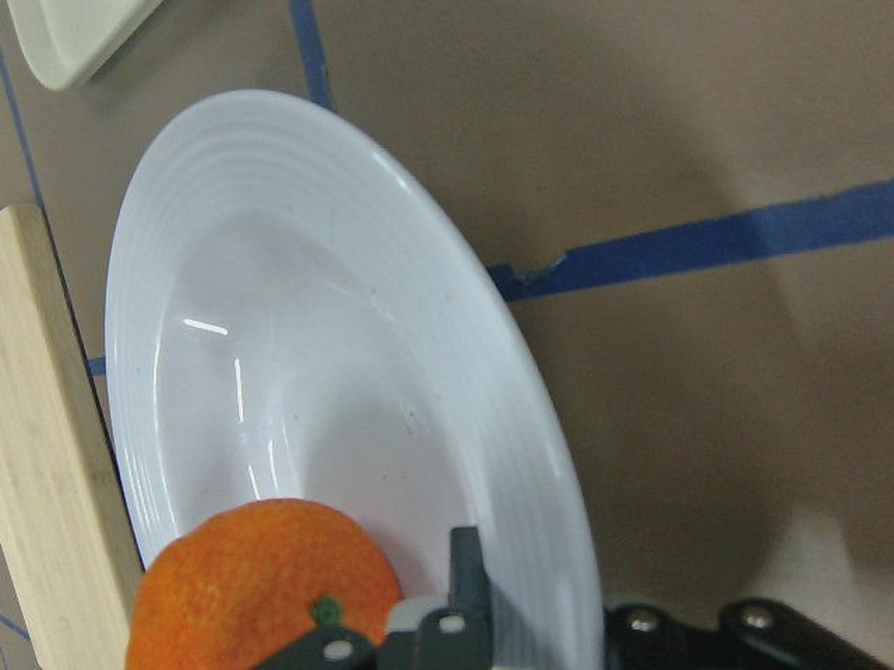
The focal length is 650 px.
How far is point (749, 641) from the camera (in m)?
0.102
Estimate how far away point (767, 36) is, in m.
0.117
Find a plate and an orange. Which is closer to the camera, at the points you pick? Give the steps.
Plate: pixel (314, 342), depth ~ 19.1 cm
Orange: pixel (268, 571), depth ~ 16.2 cm
Comparison: 16.2 < 19.1
Closer: orange
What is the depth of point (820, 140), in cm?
11.6
